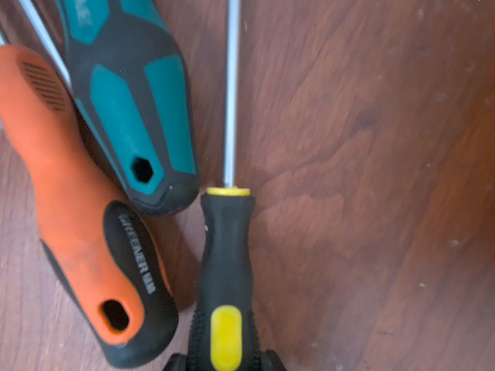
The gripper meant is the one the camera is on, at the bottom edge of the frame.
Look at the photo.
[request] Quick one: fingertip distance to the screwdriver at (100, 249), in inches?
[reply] 2.4in
